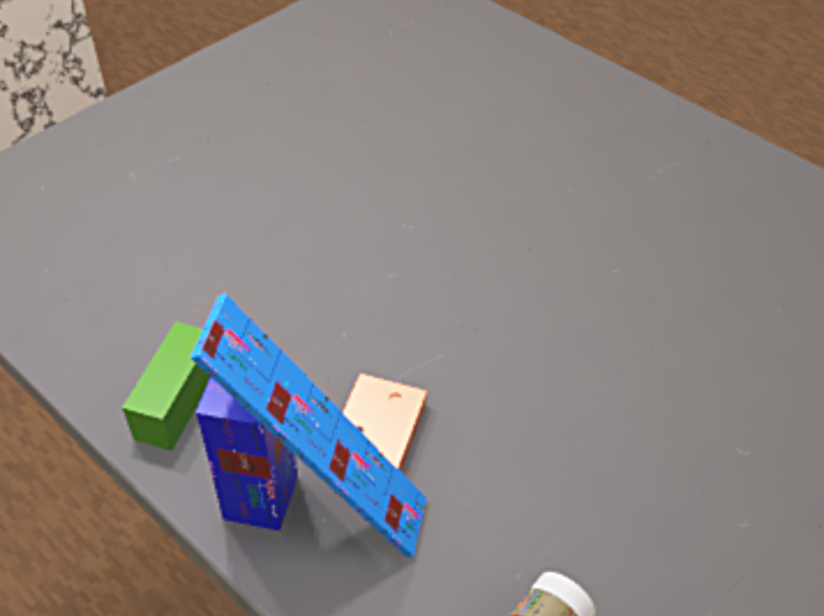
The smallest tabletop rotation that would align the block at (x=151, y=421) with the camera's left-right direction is 73°.
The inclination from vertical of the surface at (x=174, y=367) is 89°.
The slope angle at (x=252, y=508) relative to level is 90°.
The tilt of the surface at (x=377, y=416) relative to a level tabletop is 0°.
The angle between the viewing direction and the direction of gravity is 43°.
